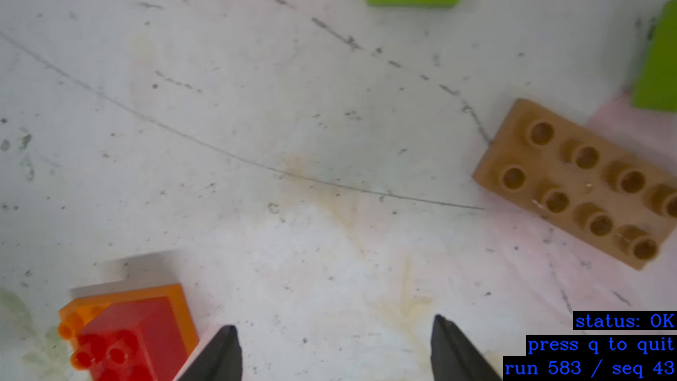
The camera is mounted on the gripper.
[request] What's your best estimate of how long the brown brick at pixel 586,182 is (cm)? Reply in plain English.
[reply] Based on the photo, the length of the brown brick at pixel 586,182 is estimated at 6.7 cm.
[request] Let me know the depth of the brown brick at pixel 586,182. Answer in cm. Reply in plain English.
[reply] From the lens, the brown brick at pixel 586,182 is about 11.2 cm away.
